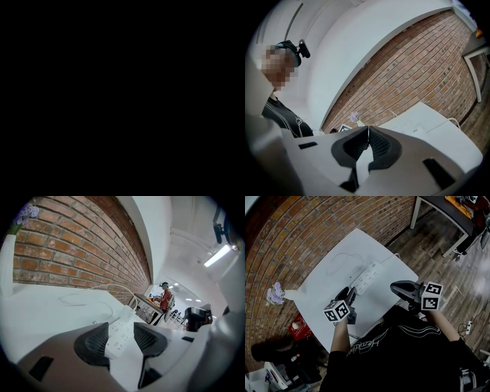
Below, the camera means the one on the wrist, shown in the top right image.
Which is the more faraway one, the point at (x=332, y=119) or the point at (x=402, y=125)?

the point at (x=332, y=119)

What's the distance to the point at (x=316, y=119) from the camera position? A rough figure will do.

about 153 cm

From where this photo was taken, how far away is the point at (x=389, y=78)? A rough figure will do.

about 57 cm

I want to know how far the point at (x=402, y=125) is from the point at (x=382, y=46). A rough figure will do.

about 78 cm

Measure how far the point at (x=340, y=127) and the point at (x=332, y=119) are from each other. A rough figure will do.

about 126 cm

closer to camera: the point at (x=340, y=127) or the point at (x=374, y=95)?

the point at (x=340, y=127)

